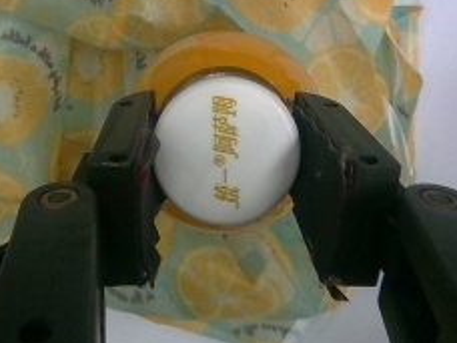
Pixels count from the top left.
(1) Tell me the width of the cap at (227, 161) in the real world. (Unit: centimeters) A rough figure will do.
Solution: 3 centimeters
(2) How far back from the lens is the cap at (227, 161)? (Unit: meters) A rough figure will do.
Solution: 0.09 meters
